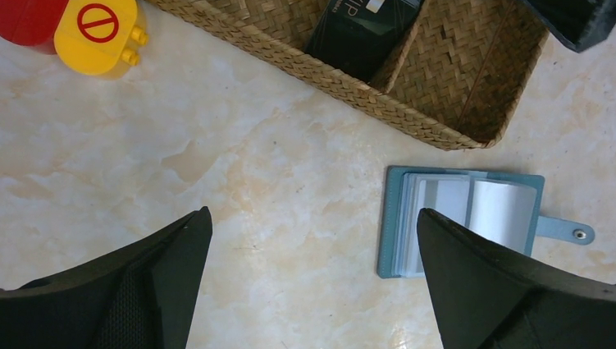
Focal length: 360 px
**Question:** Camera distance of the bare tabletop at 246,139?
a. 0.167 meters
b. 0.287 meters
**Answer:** b

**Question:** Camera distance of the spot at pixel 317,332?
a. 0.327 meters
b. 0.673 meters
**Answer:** a

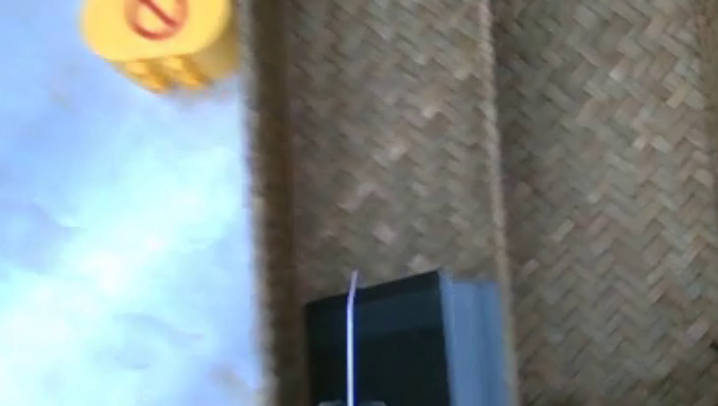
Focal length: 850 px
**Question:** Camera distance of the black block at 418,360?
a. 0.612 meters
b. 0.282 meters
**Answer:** b

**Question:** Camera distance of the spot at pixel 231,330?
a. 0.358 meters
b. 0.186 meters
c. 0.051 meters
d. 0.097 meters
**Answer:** a

